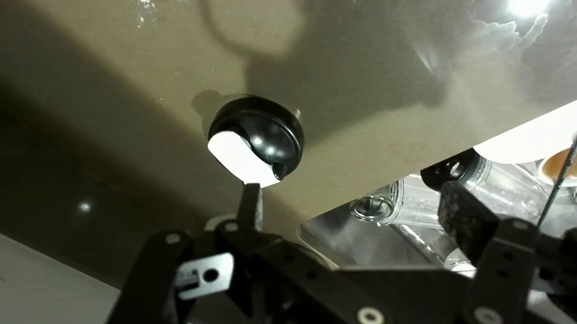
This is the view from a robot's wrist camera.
Which has the larger depth value, the surface at (52, 193) or the surface at (493, 203)? The surface at (493, 203)
Which has the larger depth value, the surface at (197, 222) or the surface at (82, 206)? The surface at (197, 222)
Which has the larger depth value, the surface at (37, 253) or the surface at (455, 176)? The surface at (455, 176)
does the surface at (97, 191) exceed 21 in in distance from the camera
(Y/N) N
Between the surface at (97, 191) and the surface at (37, 253), how far is it? About 3.7 in
